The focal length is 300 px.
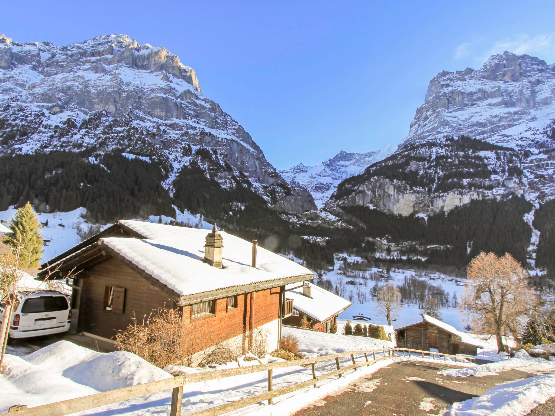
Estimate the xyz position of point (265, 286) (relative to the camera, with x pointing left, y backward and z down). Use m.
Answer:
(0.54, -13.22, 3.50)

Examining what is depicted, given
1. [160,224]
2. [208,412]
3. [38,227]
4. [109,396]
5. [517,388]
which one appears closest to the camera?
[109,396]

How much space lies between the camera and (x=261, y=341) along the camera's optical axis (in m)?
12.8

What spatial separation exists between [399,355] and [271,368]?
18427 mm

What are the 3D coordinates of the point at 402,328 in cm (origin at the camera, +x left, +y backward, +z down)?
(-1715, -4091, 1659)

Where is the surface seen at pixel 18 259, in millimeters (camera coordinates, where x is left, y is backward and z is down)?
(6470, -7422, 1290)

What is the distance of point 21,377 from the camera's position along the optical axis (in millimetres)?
6148

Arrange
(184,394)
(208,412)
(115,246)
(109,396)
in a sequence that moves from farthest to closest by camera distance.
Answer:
(115,246)
(184,394)
(208,412)
(109,396)

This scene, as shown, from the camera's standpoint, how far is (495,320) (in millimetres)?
33500

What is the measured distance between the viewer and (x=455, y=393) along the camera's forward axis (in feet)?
28.4

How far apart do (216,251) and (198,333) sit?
3389 millimetres

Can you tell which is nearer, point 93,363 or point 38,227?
point 93,363

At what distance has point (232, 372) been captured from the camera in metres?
4.65

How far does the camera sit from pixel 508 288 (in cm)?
3312

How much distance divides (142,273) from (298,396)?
239 inches

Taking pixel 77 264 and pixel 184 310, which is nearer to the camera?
pixel 184 310

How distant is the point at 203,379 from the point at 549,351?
28.3 meters

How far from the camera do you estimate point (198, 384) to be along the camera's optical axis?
6.70 meters

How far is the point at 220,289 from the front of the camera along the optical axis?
1001 cm

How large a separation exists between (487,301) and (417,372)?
1314 inches

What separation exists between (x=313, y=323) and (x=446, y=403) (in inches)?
845

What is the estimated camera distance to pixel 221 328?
11336mm

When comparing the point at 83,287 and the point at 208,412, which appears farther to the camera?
the point at 83,287
